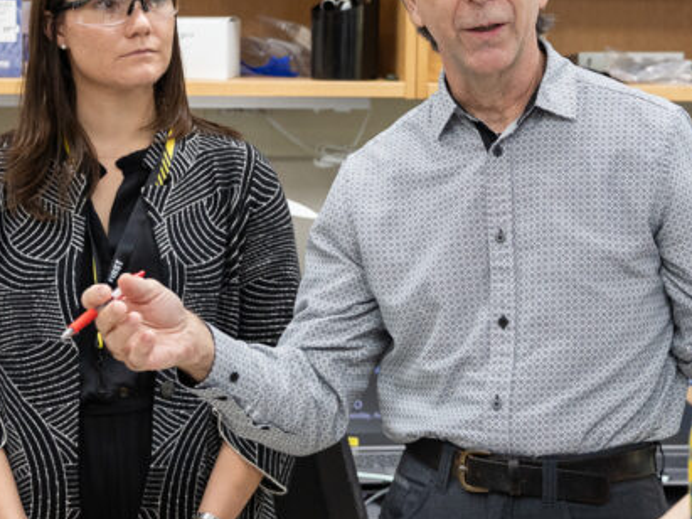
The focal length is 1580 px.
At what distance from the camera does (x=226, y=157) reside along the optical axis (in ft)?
7.89

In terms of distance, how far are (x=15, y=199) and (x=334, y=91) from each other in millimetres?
927

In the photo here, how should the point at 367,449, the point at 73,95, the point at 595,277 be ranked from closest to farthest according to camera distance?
1. the point at 595,277
2. the point at 73,95
3. the point at 367,449

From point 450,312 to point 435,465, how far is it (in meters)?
0.20

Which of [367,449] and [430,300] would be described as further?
[367,449]

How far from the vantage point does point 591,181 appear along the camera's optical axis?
82.1 inches

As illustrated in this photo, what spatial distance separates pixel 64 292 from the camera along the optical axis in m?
2.29

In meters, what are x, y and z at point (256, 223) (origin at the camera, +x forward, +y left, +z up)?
(2.41, 0.14, 0.06)

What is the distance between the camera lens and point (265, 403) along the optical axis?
1.94 meters

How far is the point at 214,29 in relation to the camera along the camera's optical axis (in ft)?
9.97

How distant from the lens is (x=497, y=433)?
2031 millimetres

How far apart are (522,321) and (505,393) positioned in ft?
0.32

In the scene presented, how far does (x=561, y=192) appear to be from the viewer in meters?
2.09

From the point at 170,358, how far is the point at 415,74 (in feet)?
4.50

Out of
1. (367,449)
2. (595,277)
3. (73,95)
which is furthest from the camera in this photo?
(367,449)

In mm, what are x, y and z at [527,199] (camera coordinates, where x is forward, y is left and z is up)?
(2093, -241, 79)

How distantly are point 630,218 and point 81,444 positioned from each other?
861mm

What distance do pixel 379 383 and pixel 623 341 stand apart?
35 centimetres

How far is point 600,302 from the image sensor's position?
206 centimetres

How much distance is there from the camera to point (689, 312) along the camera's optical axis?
6.78 feet

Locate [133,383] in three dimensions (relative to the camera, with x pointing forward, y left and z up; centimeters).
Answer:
(232, 31, -18)

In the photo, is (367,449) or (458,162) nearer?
(458,162)
